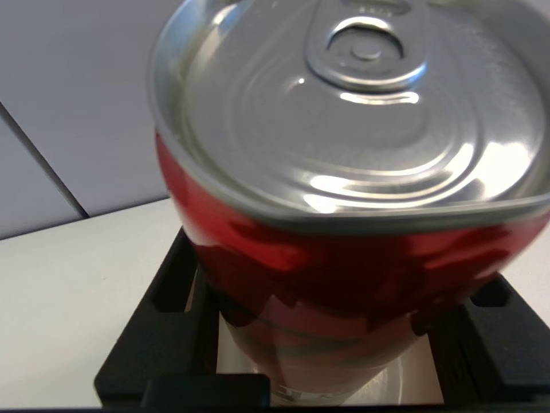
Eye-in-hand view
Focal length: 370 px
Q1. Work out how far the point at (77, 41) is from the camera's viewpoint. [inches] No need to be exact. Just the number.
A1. 6

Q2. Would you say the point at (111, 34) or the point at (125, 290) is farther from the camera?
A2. point at (125, 290)

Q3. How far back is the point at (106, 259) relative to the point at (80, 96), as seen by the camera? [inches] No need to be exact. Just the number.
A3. 3

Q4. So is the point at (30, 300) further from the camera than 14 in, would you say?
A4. no

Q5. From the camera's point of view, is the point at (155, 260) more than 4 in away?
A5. yes

